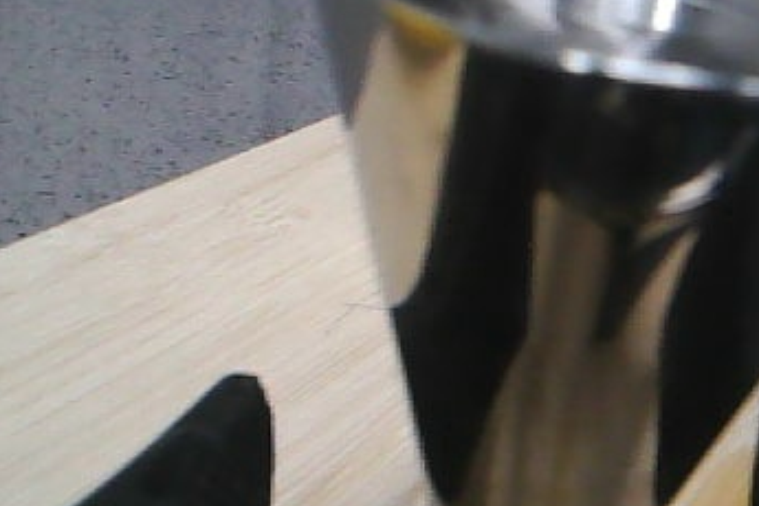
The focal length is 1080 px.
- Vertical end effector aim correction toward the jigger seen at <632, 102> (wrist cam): up
